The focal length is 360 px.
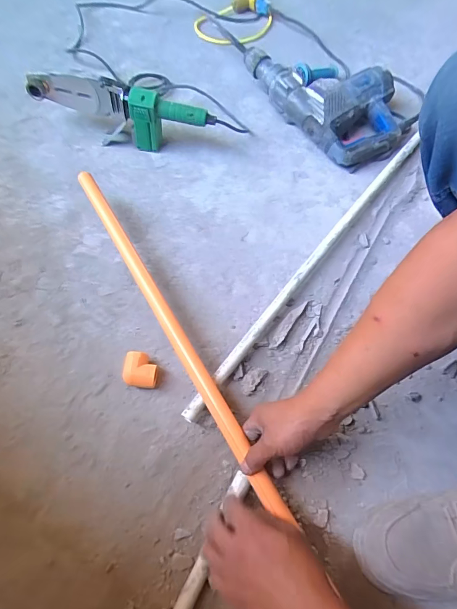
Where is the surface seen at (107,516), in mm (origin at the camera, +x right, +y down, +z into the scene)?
(-159, 279, 476)

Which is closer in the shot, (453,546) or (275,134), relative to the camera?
(453,546)

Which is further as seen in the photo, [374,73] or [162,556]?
[374,73]

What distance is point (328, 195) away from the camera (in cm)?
78.3

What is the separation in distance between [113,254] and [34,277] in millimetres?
140

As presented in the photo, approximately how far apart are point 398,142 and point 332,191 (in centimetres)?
21.3

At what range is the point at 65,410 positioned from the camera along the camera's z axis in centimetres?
53.6

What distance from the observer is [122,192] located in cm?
74.7

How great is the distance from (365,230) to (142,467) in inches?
23.31

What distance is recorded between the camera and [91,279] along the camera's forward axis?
643mm

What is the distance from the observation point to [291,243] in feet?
2.328

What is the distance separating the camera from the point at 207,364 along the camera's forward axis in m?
0.586

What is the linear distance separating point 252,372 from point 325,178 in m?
0.490

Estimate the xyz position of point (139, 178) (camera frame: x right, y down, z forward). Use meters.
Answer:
(-0.188, -0.266, 0.767)

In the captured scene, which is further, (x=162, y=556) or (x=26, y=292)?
(x=26, y=292)

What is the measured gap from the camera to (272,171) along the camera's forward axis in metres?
0.808

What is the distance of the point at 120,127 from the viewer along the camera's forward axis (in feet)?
2.653

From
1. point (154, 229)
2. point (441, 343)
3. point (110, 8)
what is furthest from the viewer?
point (110, 8)

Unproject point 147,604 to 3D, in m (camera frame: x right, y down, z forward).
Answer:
(-0.097, 0.358, 0.432)

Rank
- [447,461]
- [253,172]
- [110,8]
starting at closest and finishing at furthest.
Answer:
[447,461] → [253,172] → [110,8]

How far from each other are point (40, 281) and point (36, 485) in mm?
327

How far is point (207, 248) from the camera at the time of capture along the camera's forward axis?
69.3 centimetres

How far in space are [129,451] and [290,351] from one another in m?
0.288
